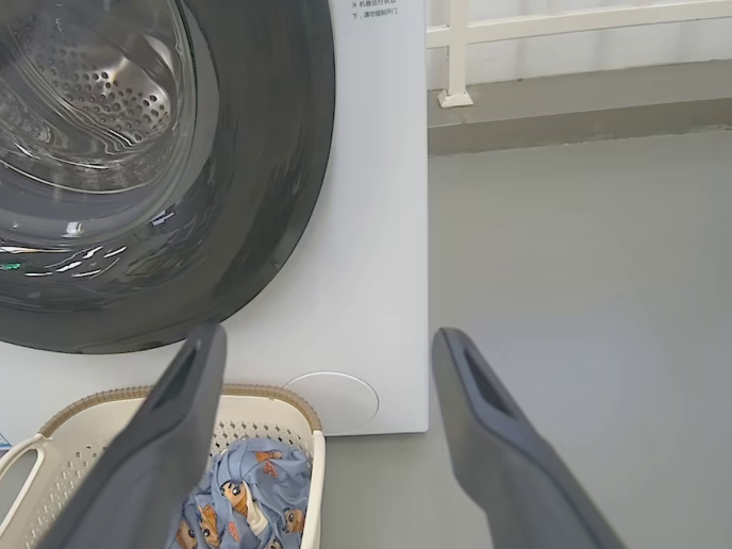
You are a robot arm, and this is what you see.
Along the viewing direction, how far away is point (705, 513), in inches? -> 20.4 inches or so.
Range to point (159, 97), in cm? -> Somewhere near 38.6 centimetres.
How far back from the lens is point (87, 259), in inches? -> Depth: 15.8 inches.
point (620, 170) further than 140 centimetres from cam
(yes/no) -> no
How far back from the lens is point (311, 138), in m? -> About 0.318 metres.
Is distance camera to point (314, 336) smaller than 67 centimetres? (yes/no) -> yes
